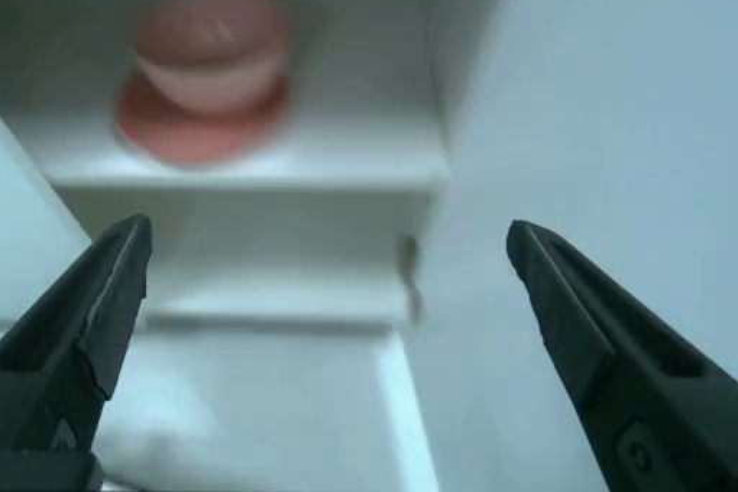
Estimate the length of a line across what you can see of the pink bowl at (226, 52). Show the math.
True size ~ 14.2 cm
Edge pixels: (136, 52), (288, 52)
Apparent size = 288 - 136 = 152 px
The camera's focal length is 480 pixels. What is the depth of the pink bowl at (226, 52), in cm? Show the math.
Depth = focal length * true size / apparent size = 480 * 14.2 / 152 = 44.8 cm
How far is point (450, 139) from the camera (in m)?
0.417
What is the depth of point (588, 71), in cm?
22.0
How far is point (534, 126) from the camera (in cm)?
27.2
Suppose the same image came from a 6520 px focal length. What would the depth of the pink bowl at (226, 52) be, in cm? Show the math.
Depth = focal length * true size / apparent size = 6520 * 14.2 / 152 = 609.1 cm
